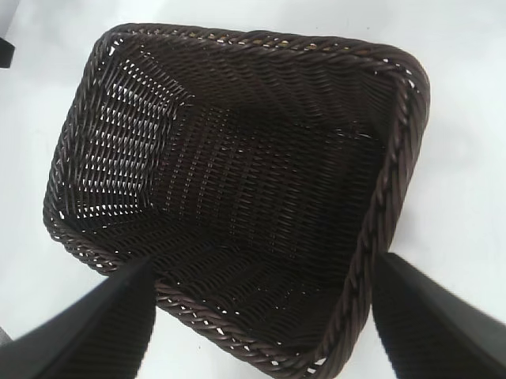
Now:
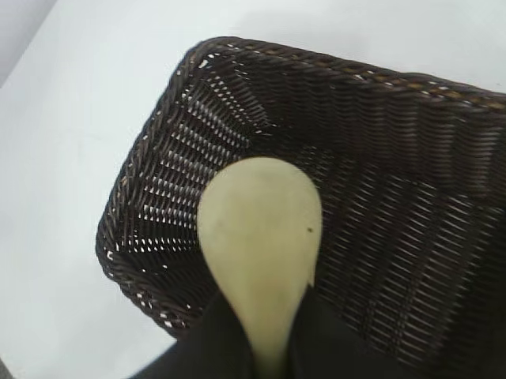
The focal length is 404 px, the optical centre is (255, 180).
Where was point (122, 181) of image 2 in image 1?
[58, 163]
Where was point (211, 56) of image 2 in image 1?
[116, 43]
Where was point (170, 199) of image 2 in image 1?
[106, 172]
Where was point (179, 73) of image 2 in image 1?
[91, 62]
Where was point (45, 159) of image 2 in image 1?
[16, 159]
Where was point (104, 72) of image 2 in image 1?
[55, 73]
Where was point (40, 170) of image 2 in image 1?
[13, 169]
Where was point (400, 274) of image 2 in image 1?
[297, 203]
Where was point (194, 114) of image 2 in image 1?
[113, 95]
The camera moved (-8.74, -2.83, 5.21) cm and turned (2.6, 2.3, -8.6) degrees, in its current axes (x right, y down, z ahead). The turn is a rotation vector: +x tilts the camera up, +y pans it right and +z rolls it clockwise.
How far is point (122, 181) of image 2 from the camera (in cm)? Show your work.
Same point in image 1: (58, 163)
Lens distortion: small
Without the rotation = (58, 163) rotated by (-2.6, -2.3, 8.6) degrees = (42, 150)
Shift in x = 42 - 122 = -80 px
Pixels from centre = 42 - 255 = -213 px
Depth = (focal length · move right - pixels from centre · move ahead) / shift = (404 · (-8.74) - (-213) · 5.21) / (-80) = (-3530.96 - (-1109.73)) / (-80) = -2421.23 / (-80) = 30.3 cm
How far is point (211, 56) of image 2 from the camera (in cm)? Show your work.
Same point in image 1: (116, 43)
Lens distortion: small
Without the rotation = (116, 43) rotated by (-2.6, -2.3, 8.6) degrees = (121, 41)
Shift in x = 121 - 211 = -90 px
Pixels from centre = 121 - 255 = -134 px
Depth = (focal length · move right - pixels from centre · move ahead) / shift = (404 · (-8.74) - (-134) · 5.21) / (-90) = (-3530.96 - (-698.14)) / (-90) = -2832.82 / (-90) = 31.5 cm
